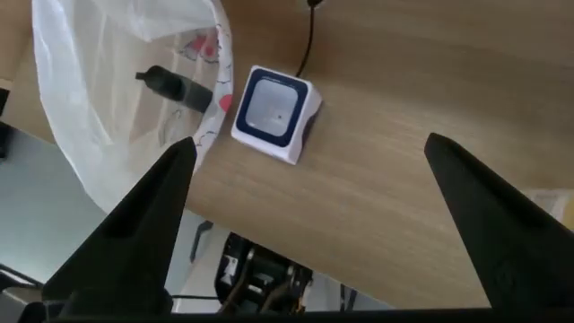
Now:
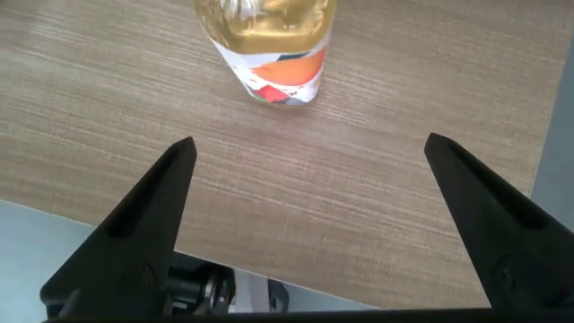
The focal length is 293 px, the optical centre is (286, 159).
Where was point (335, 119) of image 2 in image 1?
hidden
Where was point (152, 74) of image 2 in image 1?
[424, 208]
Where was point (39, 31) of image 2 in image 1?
[344, 170]
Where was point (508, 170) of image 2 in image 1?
out of view
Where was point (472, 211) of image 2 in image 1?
on the gripper
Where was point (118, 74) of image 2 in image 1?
[398, 205]
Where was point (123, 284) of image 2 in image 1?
on the gripper
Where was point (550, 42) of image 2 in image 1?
out of view
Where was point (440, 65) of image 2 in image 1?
out of view
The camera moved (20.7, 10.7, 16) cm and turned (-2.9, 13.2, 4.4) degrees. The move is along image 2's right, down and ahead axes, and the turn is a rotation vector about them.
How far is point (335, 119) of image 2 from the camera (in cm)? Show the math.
Match in image 1: hidden, so can't triangulate
Estimated depth ≈ 24.4 cm
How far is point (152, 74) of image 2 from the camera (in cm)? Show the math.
Match in image 1: (424, 208)
Lens distortion: small
Corrected for the turn = (424, 208) rotated by (2.9, -13.2, -4.4) degrees = (350, 182)
Disparity in x = 350 − 152 = 198 px
Pixels from centre = 350 − 286 = 64 px
Depth = (focal length × move right − pixels from centre × move ahead) ÷ disparity = (293 × 20.7 − 64 × 16) ÷ 198 = (6065.1 − 1024) ÷ 198 = 5041.1 ÷ 198 = 25.5 cm
